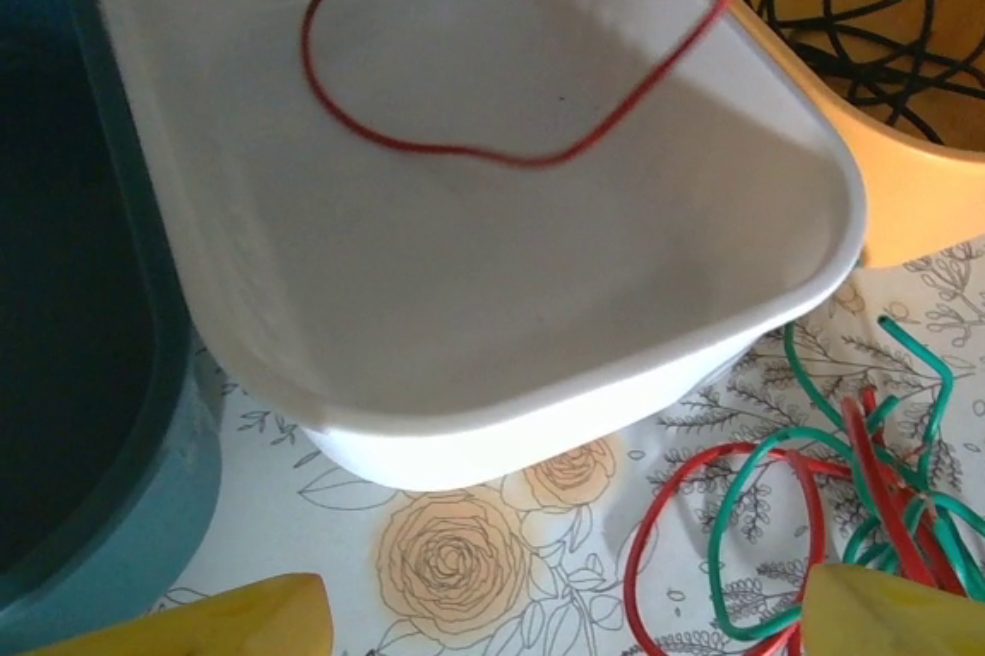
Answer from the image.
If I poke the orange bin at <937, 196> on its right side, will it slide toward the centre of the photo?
yes
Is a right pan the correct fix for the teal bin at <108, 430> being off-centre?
no
